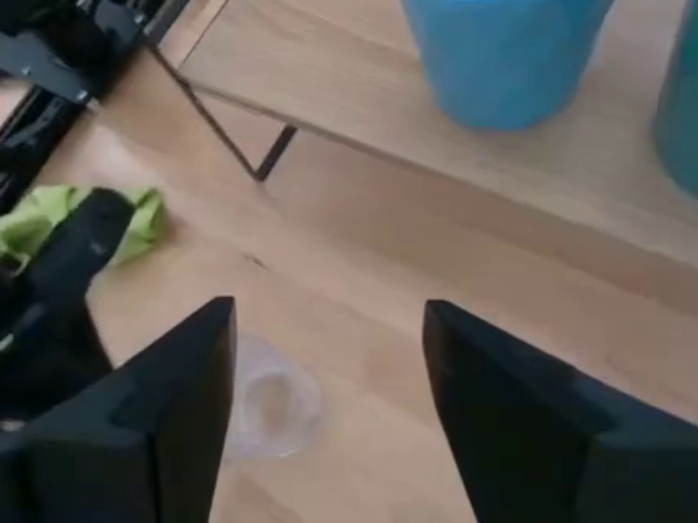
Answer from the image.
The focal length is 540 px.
<question>What is the current distance between the fingertips and the blue mug at (x=510, y=18) in mm? Leave out the unit.</question>
<answer>138</answer>
